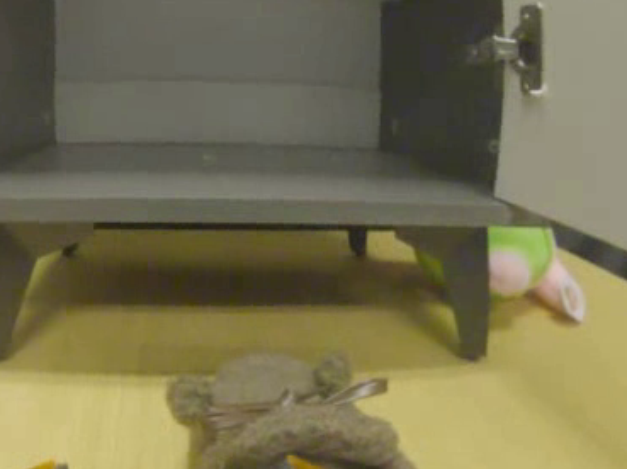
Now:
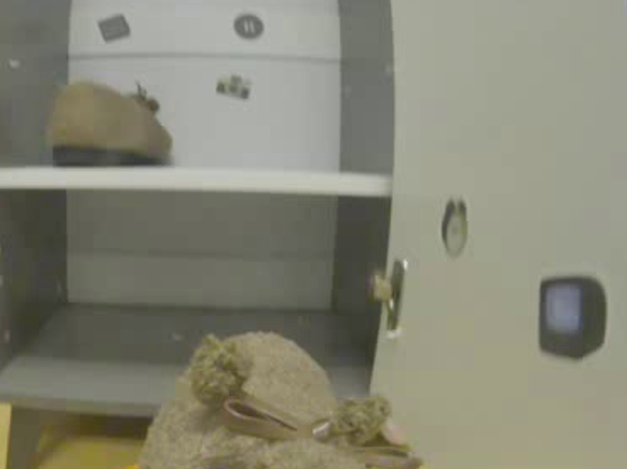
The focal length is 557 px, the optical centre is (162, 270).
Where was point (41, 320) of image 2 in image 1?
[24, 152]
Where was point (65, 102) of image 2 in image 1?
out of view
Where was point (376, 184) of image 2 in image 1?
out of view
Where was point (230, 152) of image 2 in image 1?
out of view
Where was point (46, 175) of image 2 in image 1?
out of view
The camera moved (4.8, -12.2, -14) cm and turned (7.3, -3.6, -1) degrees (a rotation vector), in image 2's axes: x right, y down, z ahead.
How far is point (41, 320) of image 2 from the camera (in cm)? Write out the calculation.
In image 1: (24, 152)
Lens distortion: too large to triangulate
Estimated depth ≈ 58.6 cm
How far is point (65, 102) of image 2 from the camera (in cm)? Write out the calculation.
In image 1: out of view, so can't triangulate
Estimated depth ≈ 46.2 cm
